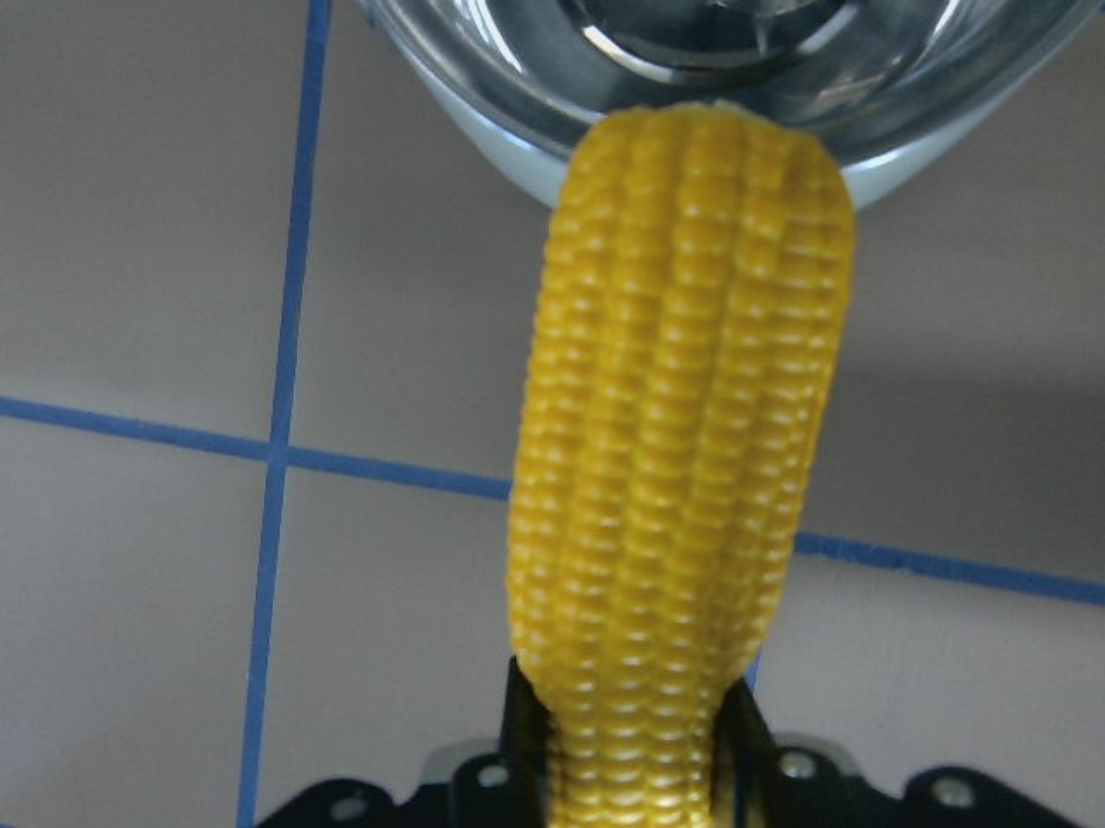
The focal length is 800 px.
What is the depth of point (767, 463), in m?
0.122
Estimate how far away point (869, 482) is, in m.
0.354
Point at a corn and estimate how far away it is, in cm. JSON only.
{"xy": [693, 301], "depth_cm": 11.6}
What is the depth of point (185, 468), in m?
0.399
